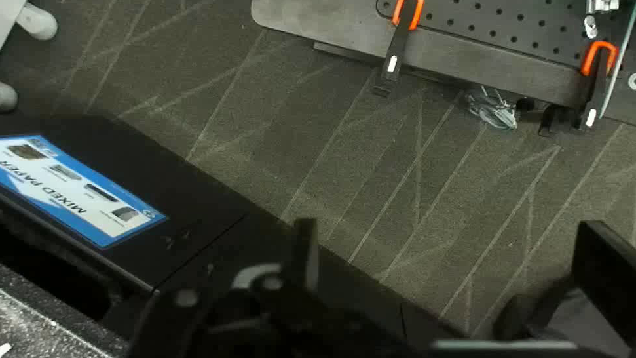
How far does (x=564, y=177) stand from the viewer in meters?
1.251

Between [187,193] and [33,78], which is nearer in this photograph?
[187,193]

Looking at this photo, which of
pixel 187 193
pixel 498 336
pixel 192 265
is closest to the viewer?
pixel 192 265

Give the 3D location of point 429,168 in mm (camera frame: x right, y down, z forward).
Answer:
(304, -28, 1288)

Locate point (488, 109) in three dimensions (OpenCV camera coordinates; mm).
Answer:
(378, -153, 1036)

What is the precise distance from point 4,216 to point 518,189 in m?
1.129

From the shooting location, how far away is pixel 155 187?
3.447 ft

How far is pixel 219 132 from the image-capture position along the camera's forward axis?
1349mm

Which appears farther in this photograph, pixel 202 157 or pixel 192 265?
pixel 202 157

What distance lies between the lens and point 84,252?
705mm

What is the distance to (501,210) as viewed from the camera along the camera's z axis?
4.205 feet

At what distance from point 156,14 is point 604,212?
132.6 centimetres

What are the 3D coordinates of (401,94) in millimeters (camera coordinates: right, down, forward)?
(225, -226, 1269)

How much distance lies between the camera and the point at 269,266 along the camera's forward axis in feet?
3.258

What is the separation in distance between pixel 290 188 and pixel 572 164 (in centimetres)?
77.0

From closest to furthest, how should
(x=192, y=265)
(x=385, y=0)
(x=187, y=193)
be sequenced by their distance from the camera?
1. (x=385, y=0)
2. (x=192, y=265)
3. (x=187, y=193)

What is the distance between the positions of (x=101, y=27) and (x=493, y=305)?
132.1 cm

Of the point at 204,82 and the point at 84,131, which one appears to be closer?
the point at 84,131

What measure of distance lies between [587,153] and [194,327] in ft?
4.471

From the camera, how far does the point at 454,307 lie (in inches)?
52.41

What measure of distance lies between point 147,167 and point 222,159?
257 millimetres

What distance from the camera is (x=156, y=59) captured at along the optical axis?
1341 mm

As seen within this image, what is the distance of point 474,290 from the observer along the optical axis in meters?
1.318
